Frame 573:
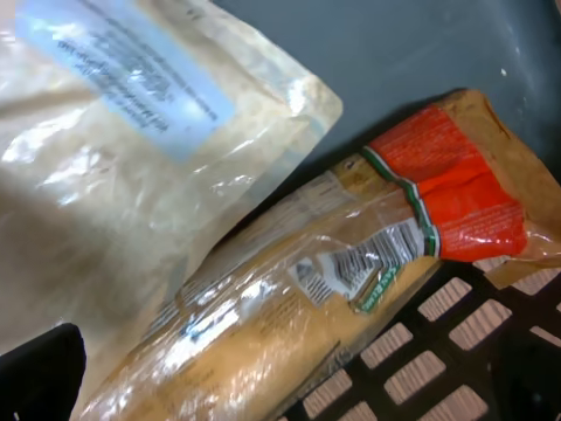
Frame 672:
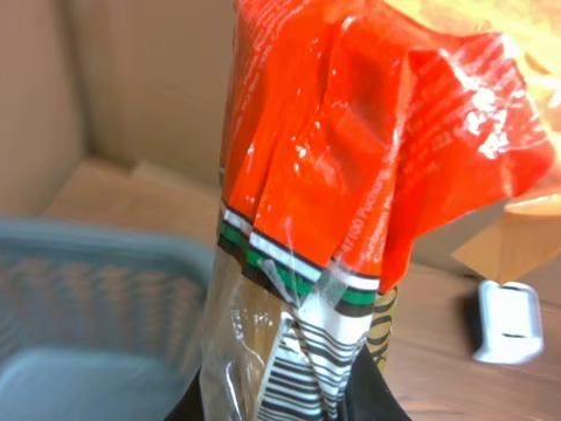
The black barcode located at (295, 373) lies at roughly 7cm from the camera.
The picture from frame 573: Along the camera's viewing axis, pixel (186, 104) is 14cm out.
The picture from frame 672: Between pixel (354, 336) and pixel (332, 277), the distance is 1cm.
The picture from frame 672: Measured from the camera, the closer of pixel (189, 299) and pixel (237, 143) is pixel (237, 143).
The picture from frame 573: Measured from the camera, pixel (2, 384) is 7cm away.
